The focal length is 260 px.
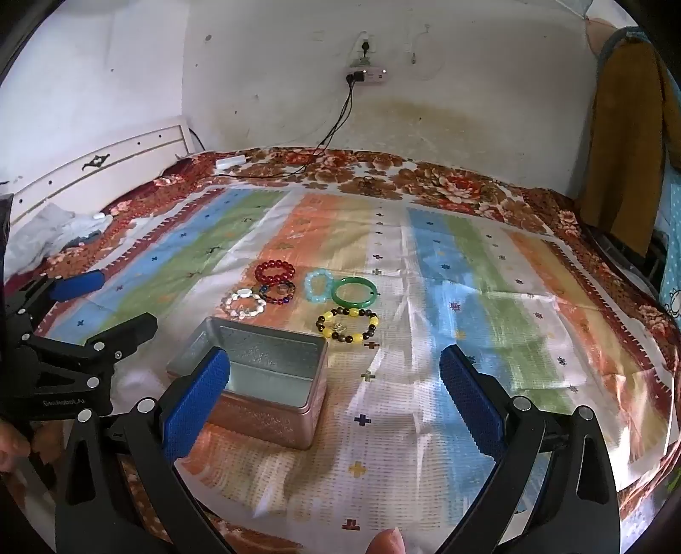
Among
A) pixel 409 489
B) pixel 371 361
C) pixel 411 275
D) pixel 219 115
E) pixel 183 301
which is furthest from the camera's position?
pixel 219 115

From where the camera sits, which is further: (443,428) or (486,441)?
(443,428)

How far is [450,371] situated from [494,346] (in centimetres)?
30.8

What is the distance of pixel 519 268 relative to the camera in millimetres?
544

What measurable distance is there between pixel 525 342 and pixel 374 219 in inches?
18.73

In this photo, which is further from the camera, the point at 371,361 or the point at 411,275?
the point at 411,275

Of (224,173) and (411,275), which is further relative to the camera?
(224,173)

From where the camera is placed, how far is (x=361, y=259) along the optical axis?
0.51 m

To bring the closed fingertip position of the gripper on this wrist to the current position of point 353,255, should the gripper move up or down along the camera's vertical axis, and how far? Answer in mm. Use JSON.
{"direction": "up", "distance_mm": 84}

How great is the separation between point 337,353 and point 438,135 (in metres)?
1.05

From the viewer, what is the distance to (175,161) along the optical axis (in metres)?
1.04

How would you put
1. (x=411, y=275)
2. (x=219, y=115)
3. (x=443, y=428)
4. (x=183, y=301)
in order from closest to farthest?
1. (x=443, y=428)
2. (x=183, y=301)
3. (x=411, y=275)
4. (x=219, y=115)

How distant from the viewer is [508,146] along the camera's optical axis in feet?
2.94

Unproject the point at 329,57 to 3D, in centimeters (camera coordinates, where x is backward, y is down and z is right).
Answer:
(-83.1, -95.6, -4.3)

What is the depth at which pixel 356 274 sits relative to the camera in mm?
468

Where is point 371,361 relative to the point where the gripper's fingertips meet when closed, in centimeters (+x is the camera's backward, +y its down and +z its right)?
(-17.8, 6.3, 3.8)

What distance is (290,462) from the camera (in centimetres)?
19.0

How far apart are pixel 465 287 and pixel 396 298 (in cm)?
14.7

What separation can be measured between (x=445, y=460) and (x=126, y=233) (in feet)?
2.80

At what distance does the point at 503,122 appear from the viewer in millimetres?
839

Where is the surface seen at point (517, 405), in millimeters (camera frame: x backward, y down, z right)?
(-63, 41, 58)

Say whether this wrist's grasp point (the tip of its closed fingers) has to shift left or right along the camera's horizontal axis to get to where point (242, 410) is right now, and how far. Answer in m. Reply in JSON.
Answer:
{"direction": "left", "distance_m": 0.084}

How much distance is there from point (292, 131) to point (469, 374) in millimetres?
1249

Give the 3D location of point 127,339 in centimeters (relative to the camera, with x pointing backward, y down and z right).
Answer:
(-11.0, 3.4, -12.1)

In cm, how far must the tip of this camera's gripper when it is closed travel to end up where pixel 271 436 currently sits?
14.5

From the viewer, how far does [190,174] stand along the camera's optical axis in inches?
37.36

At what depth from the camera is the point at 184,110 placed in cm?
104.2
